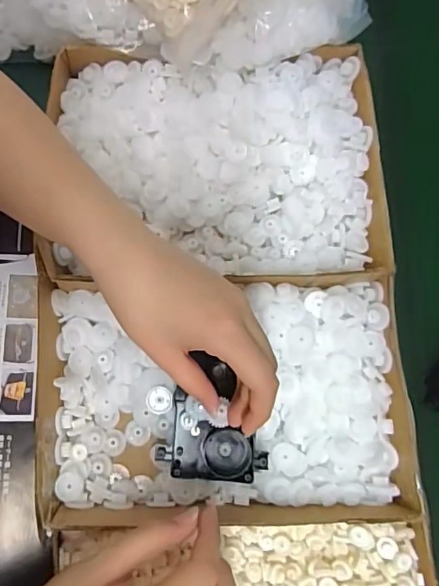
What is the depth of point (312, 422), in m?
0.35
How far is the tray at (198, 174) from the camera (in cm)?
41.8
